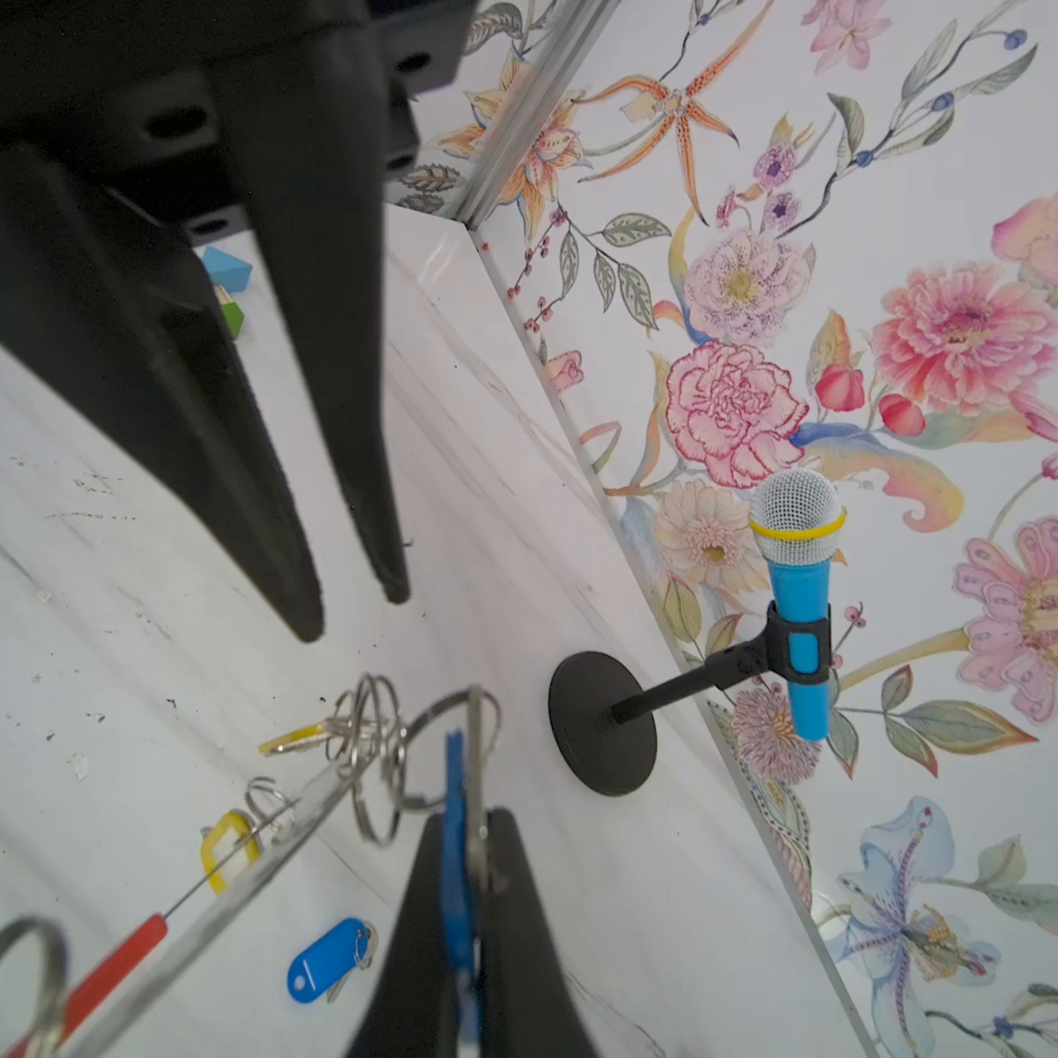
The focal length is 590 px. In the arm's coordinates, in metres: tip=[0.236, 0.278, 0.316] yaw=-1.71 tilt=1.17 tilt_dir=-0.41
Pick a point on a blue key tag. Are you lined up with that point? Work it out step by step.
Blue key tag: at (335, 953)
Spot straight below the gripper: (142, 925)
Offset right in the image ≈ 0.105 m
Offset up in the image ≈ -0.012 m
Image right, in the arm's axes = (cos(yaw), sin(yaw)) = (cos(-1.71), sin(-1.71)) = (-0.139, -0.990)
Image up, in the arm's axes = (-sin(yaw), cos(yaw)) = (0.990, -0.139)
Move = offset right × image right + offset up × image up = 0.105 × (-0.139, -0.990) + (-0.012) × (0.990, -0.139) = (-0.026, -0.102) m
New position = tip + move = (0.236, 0.278) + (-0.026, -0.102) = (0.210, 0.176) m
Distance to move = √((-0.026)² + (-0.102)²) = 0.105 m
Lined up (within 0.02 m)? 0.105 ≥ 0.02, so no
